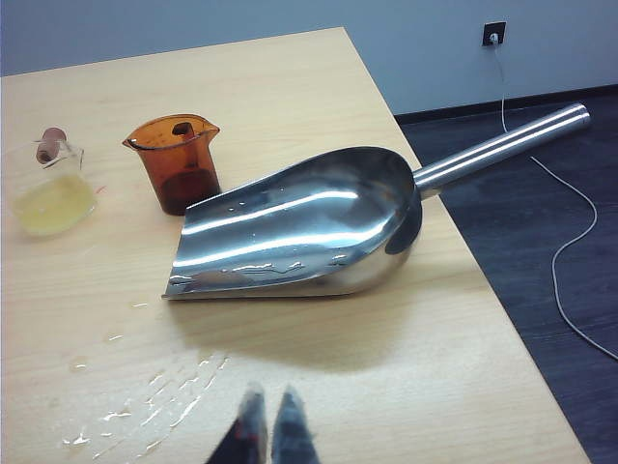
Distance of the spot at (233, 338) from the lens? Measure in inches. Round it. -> 10 inches, roughly.
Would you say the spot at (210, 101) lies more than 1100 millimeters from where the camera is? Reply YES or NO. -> NO
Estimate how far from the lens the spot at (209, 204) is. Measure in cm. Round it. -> 32 centimeters, roughly.
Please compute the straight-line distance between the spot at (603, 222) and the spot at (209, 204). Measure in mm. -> About 1533 millimeters, straight-line.
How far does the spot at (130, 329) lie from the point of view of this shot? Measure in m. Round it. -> About 0.27 meters.
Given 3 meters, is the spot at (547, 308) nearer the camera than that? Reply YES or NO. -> YES
